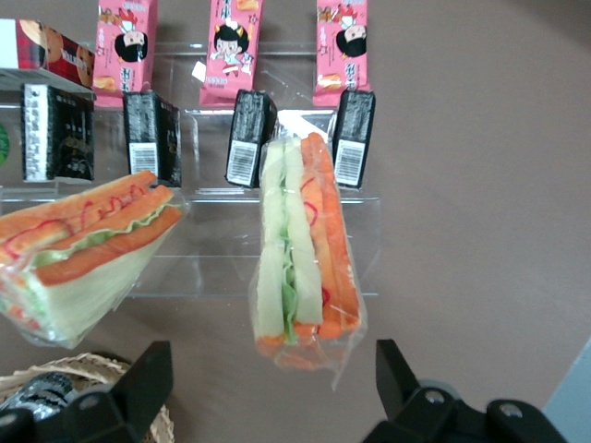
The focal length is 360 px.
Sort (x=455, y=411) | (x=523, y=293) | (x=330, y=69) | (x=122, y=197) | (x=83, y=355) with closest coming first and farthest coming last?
(x=455, y=411) < (x=122, y=197) < (x=330, y=69) < (x=83, y=355) < (x=523, y=293)

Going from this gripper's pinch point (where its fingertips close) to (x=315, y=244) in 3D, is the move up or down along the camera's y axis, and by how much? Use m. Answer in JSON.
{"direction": "up", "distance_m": 0.041}

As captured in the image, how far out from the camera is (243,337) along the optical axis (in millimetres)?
427

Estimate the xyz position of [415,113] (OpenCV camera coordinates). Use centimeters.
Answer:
(13.4, -12.6, 41.1)

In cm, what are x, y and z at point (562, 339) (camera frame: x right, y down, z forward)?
(32.0, 14.3, 42.8)

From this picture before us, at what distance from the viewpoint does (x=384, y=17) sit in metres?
0.403

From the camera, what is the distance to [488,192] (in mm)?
417

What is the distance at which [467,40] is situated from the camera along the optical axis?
406mm

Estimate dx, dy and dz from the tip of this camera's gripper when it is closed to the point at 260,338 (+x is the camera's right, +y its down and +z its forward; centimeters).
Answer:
(-0.8, 0.0, 0.7)

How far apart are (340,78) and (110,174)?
0.909ft

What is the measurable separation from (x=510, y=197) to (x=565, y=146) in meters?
0.088

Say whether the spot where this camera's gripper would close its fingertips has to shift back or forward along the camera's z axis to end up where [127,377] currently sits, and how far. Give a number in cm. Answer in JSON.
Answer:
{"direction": "back", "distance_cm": 4.5}

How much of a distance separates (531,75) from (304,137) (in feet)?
1.074

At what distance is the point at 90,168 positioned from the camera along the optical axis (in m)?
0.314

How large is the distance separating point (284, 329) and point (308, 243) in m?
0.050

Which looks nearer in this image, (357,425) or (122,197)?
(122,197)

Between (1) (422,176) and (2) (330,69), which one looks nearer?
(2) (330,69)

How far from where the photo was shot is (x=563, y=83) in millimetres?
409

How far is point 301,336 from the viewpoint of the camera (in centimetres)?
16.3

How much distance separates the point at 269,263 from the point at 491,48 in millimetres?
393

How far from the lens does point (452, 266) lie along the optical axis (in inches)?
16.62

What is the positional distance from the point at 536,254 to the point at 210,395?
0.429m

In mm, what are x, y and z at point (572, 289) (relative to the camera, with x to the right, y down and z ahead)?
(330, 81, 425)

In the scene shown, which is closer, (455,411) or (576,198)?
(455,411)

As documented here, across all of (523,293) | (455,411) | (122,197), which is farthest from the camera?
(523,293)

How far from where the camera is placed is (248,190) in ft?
0.936

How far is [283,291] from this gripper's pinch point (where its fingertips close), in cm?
2.8
